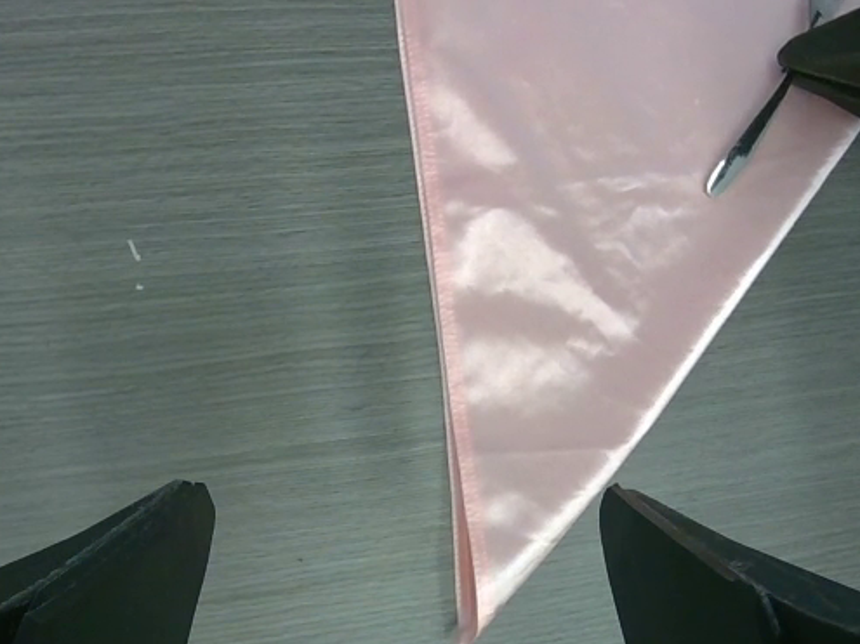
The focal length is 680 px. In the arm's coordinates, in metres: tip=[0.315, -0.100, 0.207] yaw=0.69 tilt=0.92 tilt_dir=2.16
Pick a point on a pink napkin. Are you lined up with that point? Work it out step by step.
Pink napkin: at (575, 120)
Spot straight below the gripper: (355, 468)
Error right in the picture ~ 0.113 m
Error up in the picture ~ 0.181 m
Picture right, in the arm's axes = (cos(yaw), sin(yaw)) = (cos(0.69), sin(0.69)) = (0.771, 0.637)
Picture up, in the arm's axes = (-sin(yaw), cos(yaw)) = (-0.637, 0.771)
Move = error right * picture right + error up * picture up = 0.113 * (0.771, 0.637) + 0.181 * (-0.637, 0.771) = (-0.028, 0.212) m
Target = tip + move = (0.315, -0.100) + (-0.028, 0.212) = (0.287, 0.112) m
Distance to move = sqrt((-0.028)**2 + 0.212**2) = 0.214 m
Lined up (within 0.02 m)? 0.214 >= 0.02, so no
